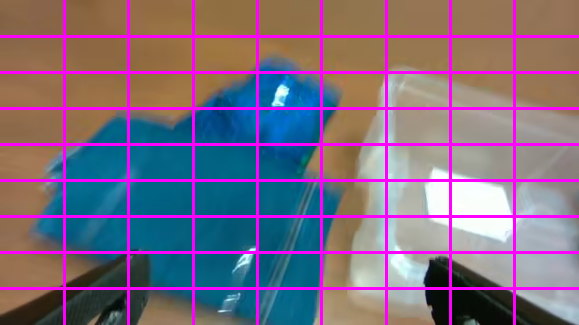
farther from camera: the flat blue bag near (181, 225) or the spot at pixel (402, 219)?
the spot at pixel (402, 219)
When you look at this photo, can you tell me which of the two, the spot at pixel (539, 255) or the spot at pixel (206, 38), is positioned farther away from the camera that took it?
the spot at pixel (206, 38)
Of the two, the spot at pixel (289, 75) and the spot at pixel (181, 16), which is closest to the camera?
the spot at pixel (289, 75)
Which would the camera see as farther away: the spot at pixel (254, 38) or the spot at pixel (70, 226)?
the spot at pixel (254, 38)
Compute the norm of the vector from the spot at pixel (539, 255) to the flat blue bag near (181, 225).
49.0cm
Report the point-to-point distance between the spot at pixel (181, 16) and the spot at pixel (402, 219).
58.2cm
